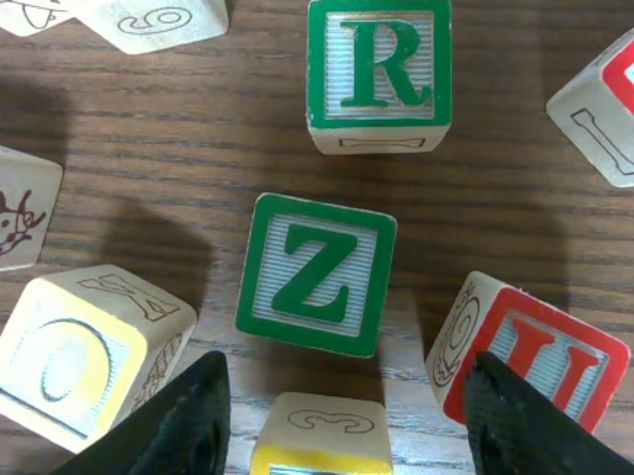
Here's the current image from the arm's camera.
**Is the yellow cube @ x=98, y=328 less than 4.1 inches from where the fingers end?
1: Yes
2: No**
1: Yes

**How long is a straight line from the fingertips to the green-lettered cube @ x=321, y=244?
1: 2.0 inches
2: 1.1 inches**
2: 1.1 inches

